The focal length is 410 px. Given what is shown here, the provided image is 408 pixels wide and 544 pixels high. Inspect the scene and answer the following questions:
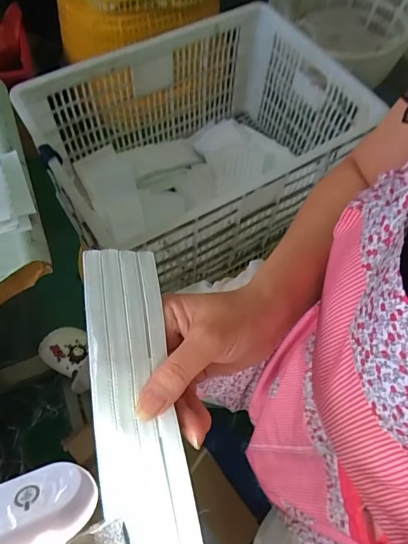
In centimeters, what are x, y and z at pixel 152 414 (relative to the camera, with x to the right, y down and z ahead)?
(-3.1, 8.6, 25.1)

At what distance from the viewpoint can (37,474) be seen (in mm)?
176

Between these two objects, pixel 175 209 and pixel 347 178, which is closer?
pixel 347 178

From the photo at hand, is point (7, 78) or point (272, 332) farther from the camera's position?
point (7, 78)

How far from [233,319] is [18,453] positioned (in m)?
0.974

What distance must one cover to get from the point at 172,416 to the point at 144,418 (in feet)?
0.068

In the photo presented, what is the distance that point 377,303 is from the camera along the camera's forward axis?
0.708ft

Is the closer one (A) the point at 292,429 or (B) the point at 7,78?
(A) the point at 292,429

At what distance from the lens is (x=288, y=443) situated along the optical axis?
0.450 meters

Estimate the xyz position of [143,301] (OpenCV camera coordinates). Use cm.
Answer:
(-4.3, 2.1, 29.3)

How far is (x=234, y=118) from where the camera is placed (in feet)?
3.803

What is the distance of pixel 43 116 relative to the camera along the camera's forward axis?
2.750 feet

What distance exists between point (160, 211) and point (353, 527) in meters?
0.759

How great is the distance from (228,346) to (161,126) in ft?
2.931

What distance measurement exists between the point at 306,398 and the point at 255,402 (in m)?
0.119

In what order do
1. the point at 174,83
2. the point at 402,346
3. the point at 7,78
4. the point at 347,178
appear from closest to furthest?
the point at 402,346, the point at 347,178, the point at 174,83, the point at 7,78

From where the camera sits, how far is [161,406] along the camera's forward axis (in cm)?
25.4

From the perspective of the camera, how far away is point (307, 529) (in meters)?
0.464

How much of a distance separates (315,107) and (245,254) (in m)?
0.383

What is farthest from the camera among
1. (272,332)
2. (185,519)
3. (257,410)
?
(257,410)

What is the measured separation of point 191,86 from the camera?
992 mm

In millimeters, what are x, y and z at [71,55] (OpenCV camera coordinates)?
(-472, -773, 1461)

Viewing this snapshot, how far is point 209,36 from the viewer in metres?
0.921
